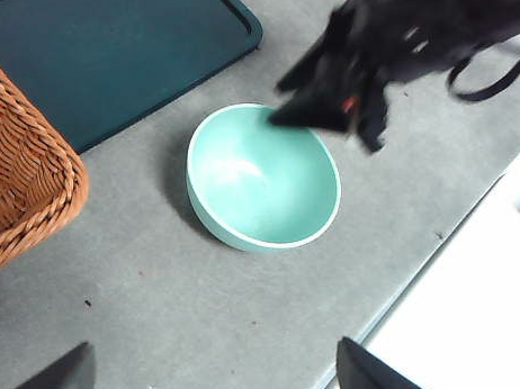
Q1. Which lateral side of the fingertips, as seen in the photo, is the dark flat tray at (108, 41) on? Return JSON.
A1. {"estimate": "left"}

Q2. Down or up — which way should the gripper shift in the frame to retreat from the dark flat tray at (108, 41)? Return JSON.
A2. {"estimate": "down"}

